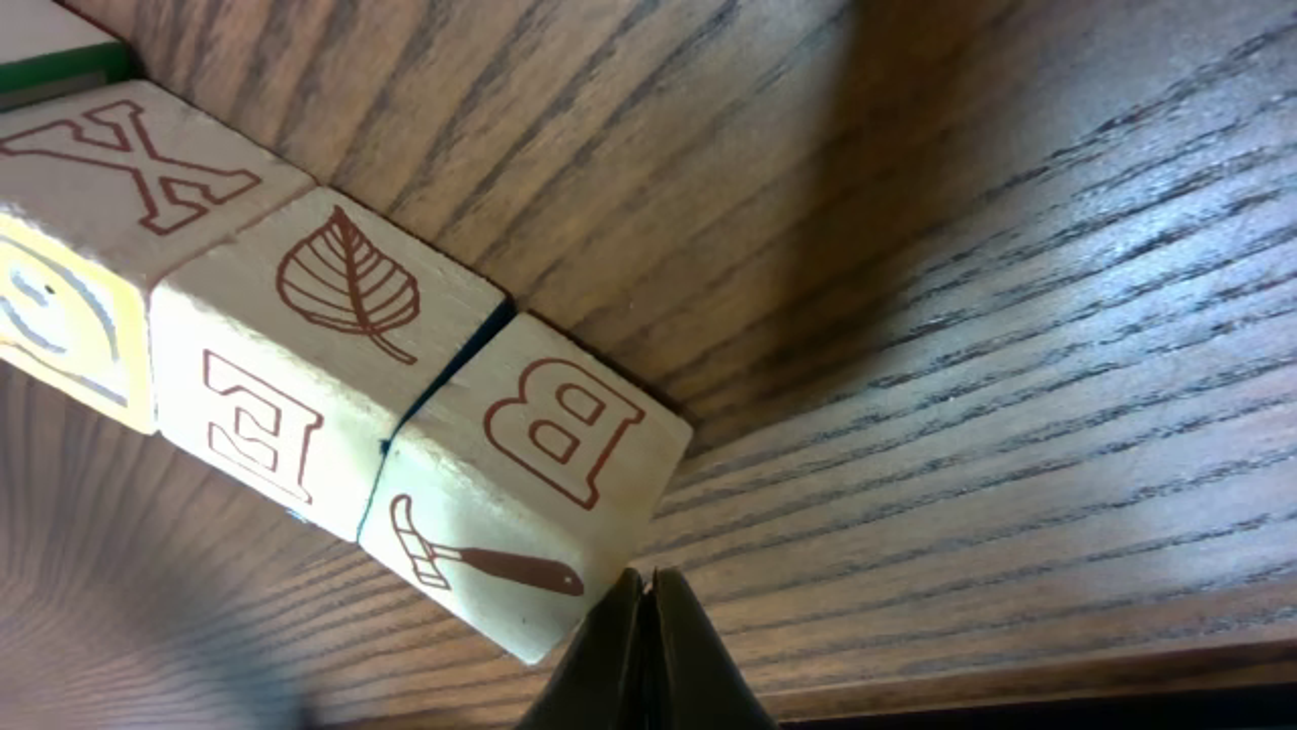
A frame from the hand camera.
A tight bounding box around the leaf-and-E cube located at (304,355) must grow to also include the B-and-hammer cube located at (540,497). Which side edge has to be pushed outward, the right or left one?
[A] left
[B] right

B

If the leaf-and-E cube located at (304,355) were shoved straight toward the B-and-hammer cube located at (540,497), which way would it slide in the camera's view, left or right?
[A] right
[B] left

A

